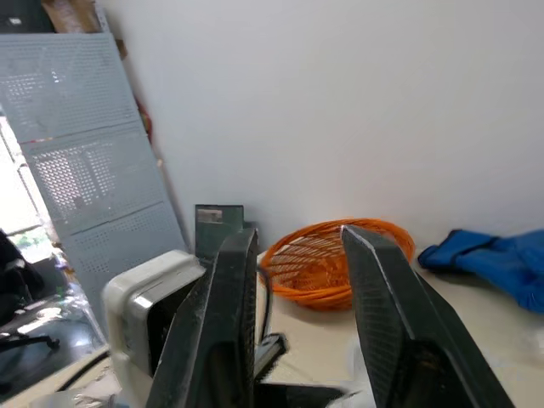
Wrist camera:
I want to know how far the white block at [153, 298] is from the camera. 149 mm
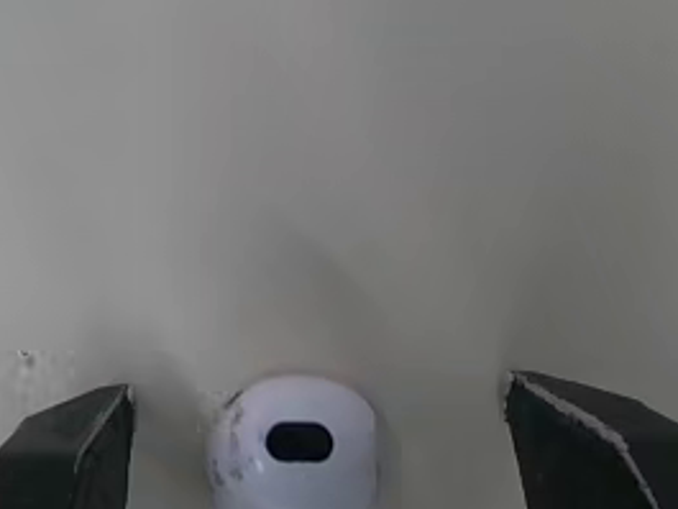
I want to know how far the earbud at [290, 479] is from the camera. 100 mm
